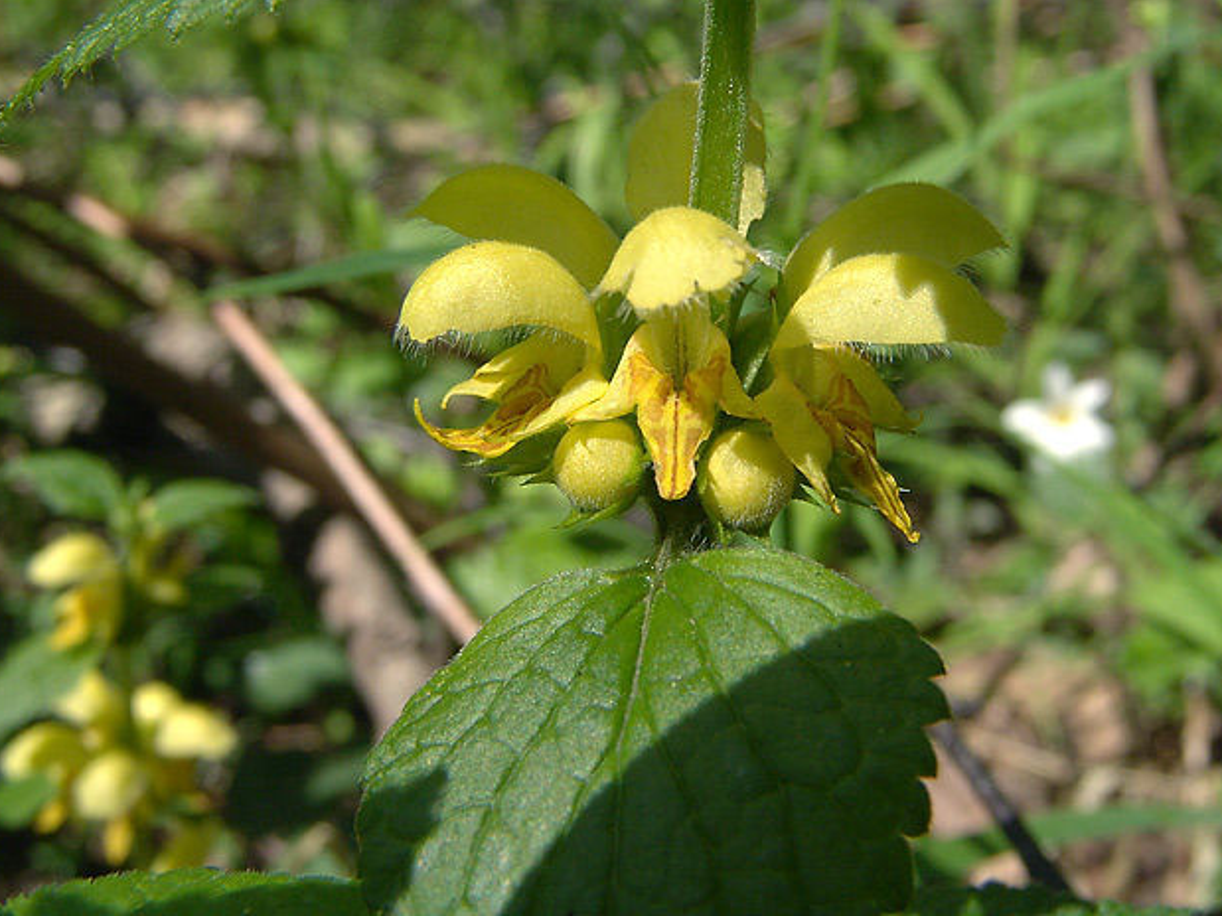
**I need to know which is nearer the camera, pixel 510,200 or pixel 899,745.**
Pixel 899,745

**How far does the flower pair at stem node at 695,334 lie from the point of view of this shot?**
Roughly 4.6 inches

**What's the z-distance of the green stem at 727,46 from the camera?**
Roughly 4.5 inches

